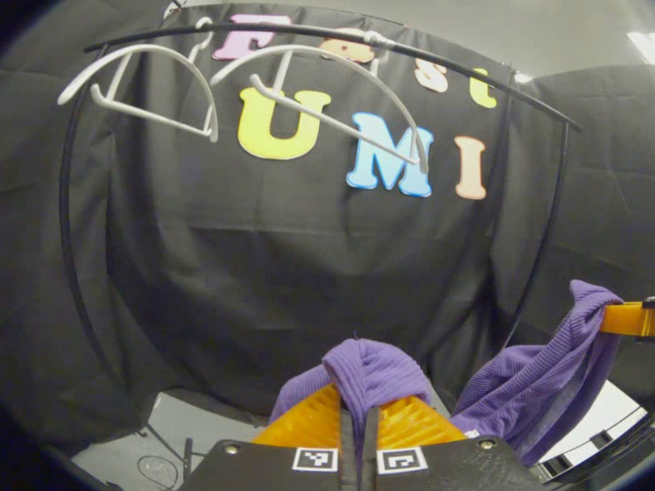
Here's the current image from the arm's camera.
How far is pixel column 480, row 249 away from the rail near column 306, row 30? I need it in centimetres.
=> 118.1
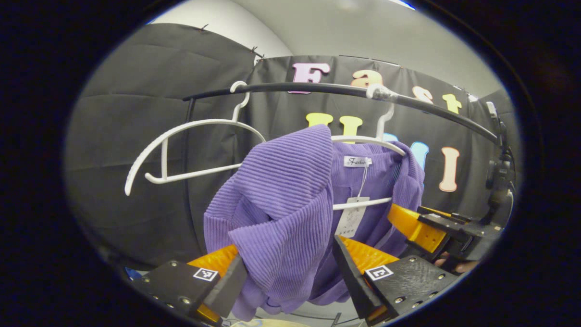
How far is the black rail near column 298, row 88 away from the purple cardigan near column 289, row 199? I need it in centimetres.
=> 21.1
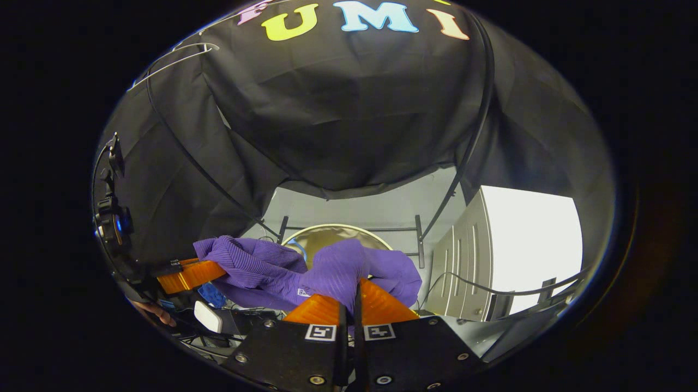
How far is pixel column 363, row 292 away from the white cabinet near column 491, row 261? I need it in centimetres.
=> 32.1
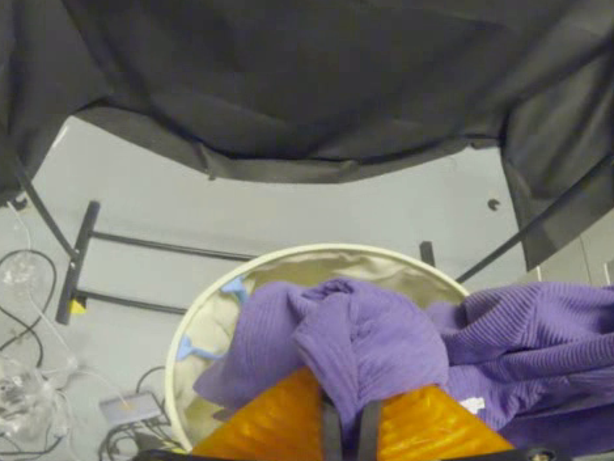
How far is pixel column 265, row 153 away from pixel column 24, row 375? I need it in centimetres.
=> 92.8
